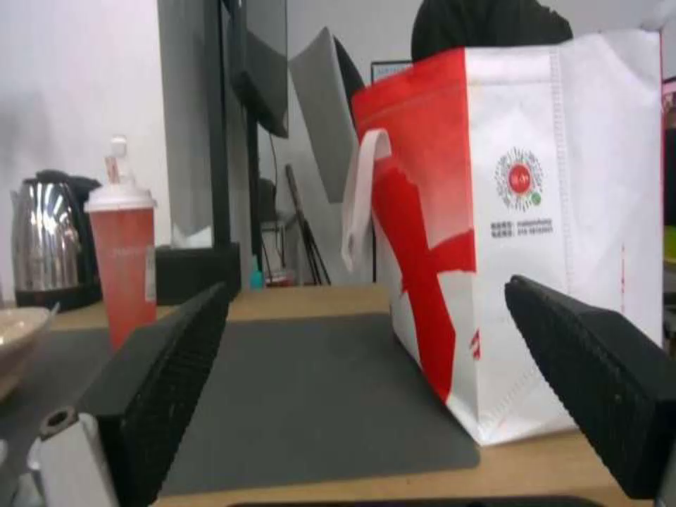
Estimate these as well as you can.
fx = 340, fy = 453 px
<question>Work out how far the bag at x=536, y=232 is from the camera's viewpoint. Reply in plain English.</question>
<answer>The z-distance from the camera to the bag at x=536, y=232 is 0.322 m.</answer>
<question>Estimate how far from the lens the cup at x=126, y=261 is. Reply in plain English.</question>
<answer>The estimated depth of the cup at x=126, y=261 from the camera is 0.471 m.</answer>
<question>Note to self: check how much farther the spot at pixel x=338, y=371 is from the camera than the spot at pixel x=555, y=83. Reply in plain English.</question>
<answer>The spot at pixel x=338, y=371 sits deeper in the scene than the spot at pixel x=555, y=83, by 0.144 m.</answer>
